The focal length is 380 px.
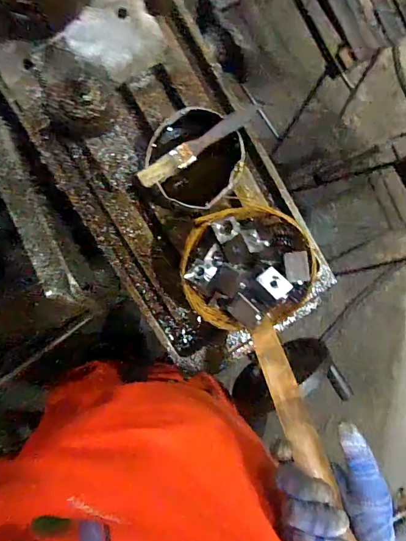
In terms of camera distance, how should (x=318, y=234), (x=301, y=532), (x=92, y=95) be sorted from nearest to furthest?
(x=301, y=532), (x=92, y=95), (x=318, y=234)

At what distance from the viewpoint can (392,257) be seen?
4.867ft

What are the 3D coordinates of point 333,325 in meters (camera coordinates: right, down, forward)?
(0.515, 0.217, 1.507)

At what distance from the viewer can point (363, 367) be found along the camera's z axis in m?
1.535

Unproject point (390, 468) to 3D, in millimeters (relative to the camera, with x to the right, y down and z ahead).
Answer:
(769, 811, 1564)

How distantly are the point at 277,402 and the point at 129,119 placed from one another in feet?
1.181

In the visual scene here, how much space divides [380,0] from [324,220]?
74.9 cm

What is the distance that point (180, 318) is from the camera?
1.615ft

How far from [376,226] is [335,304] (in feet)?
1.088

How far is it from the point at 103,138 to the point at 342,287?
1.234 meters

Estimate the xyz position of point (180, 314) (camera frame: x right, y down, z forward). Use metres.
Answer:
(-0.029, 0.057, 0.492)

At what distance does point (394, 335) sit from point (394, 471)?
21.90 inches

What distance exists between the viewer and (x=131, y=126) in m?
0.465

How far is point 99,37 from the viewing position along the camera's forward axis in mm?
426

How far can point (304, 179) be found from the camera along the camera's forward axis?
4.619 ft

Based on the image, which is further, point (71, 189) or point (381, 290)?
point (381, 290)

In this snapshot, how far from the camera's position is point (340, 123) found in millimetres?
1361

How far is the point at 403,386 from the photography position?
155.7 centimetres

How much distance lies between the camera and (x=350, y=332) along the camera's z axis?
4.916 ft

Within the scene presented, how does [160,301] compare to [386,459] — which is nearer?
[160,301]

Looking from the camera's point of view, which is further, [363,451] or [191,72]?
[191,72]

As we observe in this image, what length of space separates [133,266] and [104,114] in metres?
0.182

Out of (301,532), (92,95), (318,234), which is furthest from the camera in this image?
(318,234)
